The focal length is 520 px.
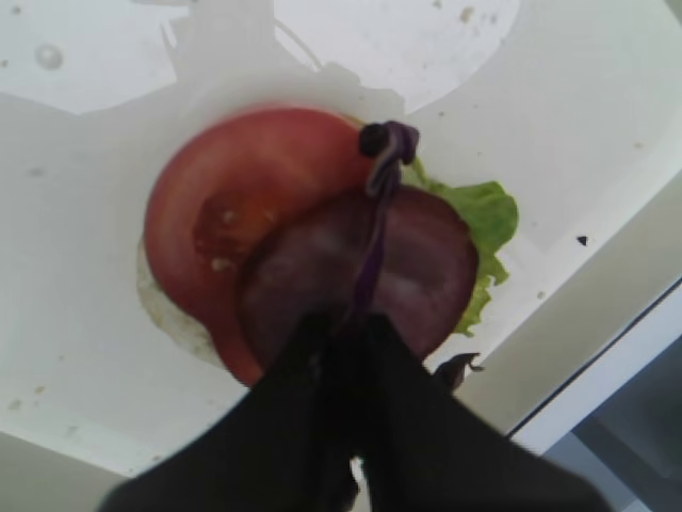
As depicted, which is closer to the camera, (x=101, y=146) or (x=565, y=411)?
(x=101, y=146)

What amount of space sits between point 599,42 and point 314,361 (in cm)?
12.4

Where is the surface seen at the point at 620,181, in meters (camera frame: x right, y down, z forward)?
(0.092, -0.016, 0.174)

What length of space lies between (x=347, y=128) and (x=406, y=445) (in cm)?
6.9

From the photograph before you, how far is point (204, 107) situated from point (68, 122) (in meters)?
0.034

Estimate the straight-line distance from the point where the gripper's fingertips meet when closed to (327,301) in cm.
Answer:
1.3

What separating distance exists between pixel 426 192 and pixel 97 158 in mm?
87

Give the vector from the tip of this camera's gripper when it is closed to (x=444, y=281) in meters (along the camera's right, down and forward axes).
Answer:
(0.024, -0.016, 0.008)

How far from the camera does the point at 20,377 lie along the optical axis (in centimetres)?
16.5

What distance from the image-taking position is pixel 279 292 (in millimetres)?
123

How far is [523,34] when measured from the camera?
145 mm

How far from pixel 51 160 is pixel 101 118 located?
0.058ft

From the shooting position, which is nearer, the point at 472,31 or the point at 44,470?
the point at 472,31

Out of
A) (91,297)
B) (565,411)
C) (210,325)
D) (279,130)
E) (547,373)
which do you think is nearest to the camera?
(279,130)

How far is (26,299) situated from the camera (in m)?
0.154

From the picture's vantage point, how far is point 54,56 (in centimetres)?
12.7

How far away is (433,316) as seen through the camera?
133 millimetres

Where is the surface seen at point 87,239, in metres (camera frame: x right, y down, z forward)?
(-0.072, 0.002, 0.149)

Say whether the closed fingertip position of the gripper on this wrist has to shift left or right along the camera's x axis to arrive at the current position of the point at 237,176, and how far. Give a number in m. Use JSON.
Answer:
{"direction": "left", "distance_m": 0.024}

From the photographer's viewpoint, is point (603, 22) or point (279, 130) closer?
point (279, 130)

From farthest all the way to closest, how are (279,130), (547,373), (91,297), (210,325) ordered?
(547,373), (91,297), (210,325), (279,130)

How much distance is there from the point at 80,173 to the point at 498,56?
118mm

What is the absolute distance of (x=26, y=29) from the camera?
0.123 metres

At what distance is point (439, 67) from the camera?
0.145m

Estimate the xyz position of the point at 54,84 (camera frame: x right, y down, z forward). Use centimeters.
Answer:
(-7.1, -3.6, 12.9)

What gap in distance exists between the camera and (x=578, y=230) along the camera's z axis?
0.180m

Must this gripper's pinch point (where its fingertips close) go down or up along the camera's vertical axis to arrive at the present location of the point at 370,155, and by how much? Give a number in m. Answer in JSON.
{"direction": "up", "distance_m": 0.045}
